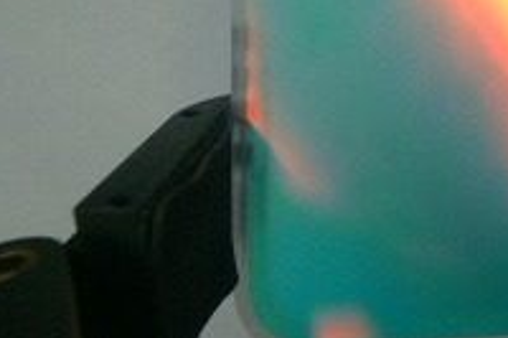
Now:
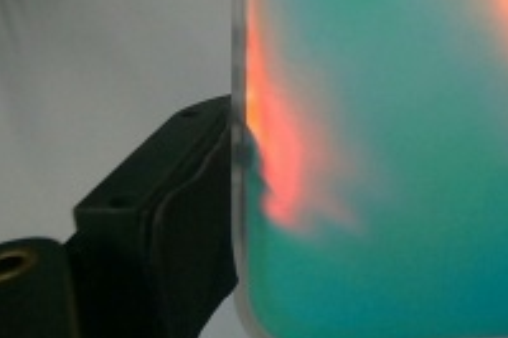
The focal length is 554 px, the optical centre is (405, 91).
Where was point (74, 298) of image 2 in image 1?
on the gripper
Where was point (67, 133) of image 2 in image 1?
out of view
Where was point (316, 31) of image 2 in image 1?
moved
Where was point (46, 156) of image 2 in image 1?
out of view
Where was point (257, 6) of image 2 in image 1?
moved
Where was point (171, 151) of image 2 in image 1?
on the gripper
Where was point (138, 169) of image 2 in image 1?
on the gripper
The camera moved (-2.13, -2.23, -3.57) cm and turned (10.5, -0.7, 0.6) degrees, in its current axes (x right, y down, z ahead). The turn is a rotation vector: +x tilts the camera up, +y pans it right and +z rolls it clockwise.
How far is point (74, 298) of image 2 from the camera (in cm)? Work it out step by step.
Match in image 1: it moves with the camera, so can't triangulate
Depth by eye ≈ 5.7 cm
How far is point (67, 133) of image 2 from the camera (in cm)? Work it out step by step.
Match in image 1: out of view, so can't triangulate
Depth by eye ≈ 25.2 cm
